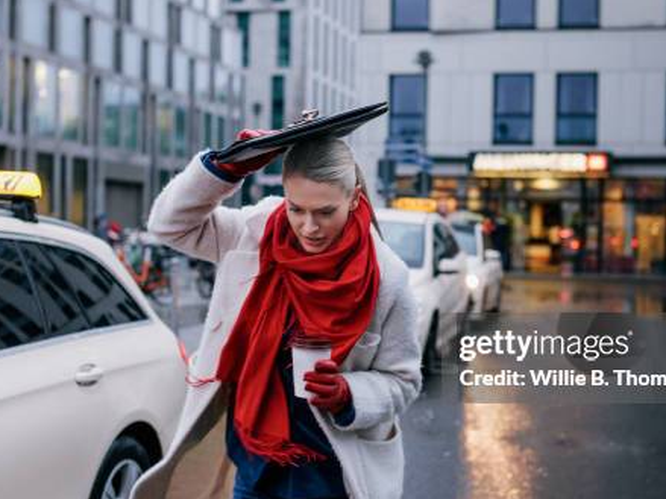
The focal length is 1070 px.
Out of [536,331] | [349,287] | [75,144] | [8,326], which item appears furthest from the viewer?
[75,144]

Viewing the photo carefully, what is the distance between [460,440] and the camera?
846 centimetres

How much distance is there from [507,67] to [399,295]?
114ft

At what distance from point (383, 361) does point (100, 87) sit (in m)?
49.7

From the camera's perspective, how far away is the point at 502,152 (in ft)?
119

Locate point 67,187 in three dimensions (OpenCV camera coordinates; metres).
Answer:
(-11.86, -2.78, 47.90)

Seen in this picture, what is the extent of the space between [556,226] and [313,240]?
3494 centimetres

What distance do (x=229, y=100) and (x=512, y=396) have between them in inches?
2391

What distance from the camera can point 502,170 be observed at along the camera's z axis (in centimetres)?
3623

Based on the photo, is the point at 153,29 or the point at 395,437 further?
the point at 153,29

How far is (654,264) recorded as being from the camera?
36.2 meters

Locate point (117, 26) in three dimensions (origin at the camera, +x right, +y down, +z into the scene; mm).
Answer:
(-10535, -10911, 52443)

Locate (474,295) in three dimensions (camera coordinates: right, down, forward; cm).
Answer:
(207, 67, 1562)

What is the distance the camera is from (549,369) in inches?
222

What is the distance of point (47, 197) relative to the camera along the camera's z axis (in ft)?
152

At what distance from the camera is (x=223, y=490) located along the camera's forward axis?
335 centimetres

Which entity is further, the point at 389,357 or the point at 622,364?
the point at 622,364

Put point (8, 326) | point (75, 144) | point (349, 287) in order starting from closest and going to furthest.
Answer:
point (349, 287), point (8, 326), point (75, 144)

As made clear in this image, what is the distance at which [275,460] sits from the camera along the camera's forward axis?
113 inches

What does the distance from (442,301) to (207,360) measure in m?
9.64

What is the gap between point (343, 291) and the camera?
279 centimetres

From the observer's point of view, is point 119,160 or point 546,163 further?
point 119,160

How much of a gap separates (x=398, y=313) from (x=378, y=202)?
31.4 m
